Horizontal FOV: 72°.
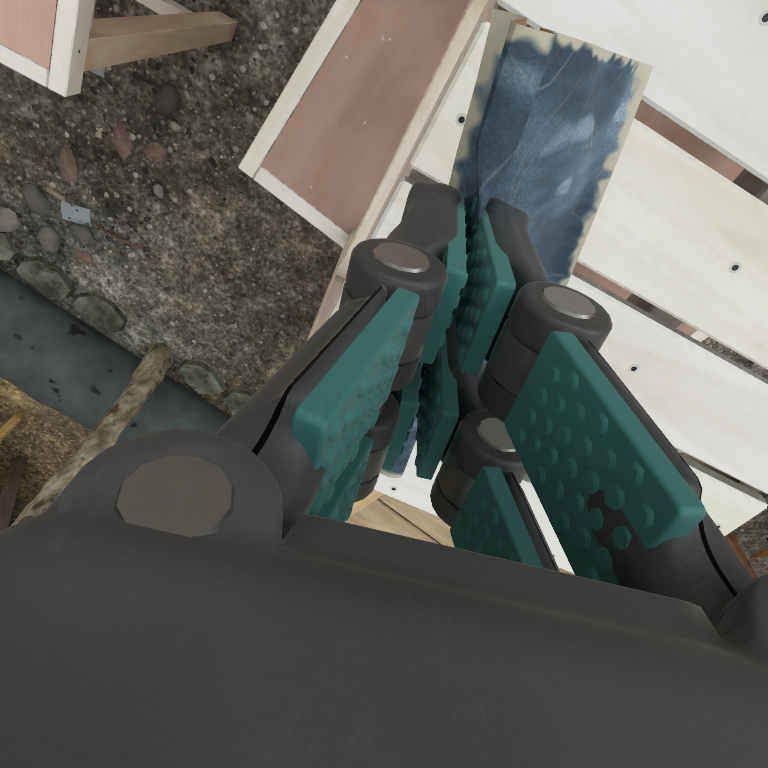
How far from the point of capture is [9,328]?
4.938 ft

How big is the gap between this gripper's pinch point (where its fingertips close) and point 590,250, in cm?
19.8

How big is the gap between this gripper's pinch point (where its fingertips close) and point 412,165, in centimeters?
17.3

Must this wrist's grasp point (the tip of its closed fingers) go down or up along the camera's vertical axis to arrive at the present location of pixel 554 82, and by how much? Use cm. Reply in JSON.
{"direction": "up", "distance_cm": 5.1}

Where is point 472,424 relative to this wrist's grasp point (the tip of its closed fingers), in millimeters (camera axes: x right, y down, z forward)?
(4, 24, -23)

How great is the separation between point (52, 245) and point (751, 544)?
2.49 meters

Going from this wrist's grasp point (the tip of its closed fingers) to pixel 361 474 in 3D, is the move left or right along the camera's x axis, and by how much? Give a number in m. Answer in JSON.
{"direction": "left", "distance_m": 0.017}

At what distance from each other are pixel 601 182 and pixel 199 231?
1390mm

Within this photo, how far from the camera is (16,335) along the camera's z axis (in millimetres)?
1512

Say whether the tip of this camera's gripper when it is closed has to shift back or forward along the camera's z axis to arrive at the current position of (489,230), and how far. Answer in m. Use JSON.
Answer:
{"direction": "back", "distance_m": 0.019}

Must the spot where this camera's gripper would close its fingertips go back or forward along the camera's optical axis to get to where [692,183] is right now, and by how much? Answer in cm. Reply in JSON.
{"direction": "forward", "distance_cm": 13.7}

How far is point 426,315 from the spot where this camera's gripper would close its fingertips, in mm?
44

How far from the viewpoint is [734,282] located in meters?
0.29

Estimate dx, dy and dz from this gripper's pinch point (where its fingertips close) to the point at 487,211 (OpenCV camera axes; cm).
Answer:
(1.0, -2.2, -1.0)

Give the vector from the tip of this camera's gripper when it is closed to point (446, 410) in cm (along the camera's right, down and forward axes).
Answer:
(0.0, 2.2, -2.0)

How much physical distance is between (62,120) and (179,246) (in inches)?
14.94

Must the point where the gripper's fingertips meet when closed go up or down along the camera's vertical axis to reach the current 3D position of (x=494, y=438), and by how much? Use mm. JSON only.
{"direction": "down", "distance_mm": 27}

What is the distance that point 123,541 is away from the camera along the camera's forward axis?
3.5 cm

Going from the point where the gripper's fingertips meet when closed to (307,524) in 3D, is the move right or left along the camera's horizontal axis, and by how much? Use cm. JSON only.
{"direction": "left", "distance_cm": 2.0}

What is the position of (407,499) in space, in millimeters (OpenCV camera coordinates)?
(18, 91, 418)
